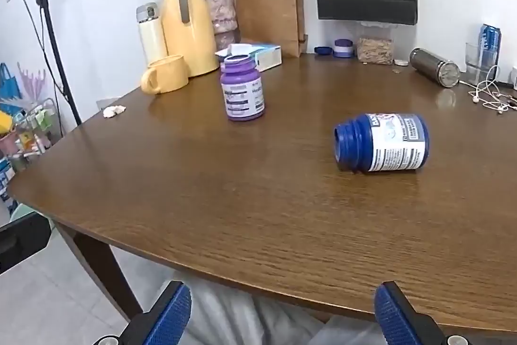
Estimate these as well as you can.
Input: Which object lies further away from the lens, the purple bottle or the yellow jug at (185, 17)?
Output: yellow jug
Input: Please give distance of the cup at (164, 74) from the yellow jug at (185, 17). Report lengths in cm.
Output: 15.9
Input: The purple bottle width? Report lengths in cm.
Output: 5.9
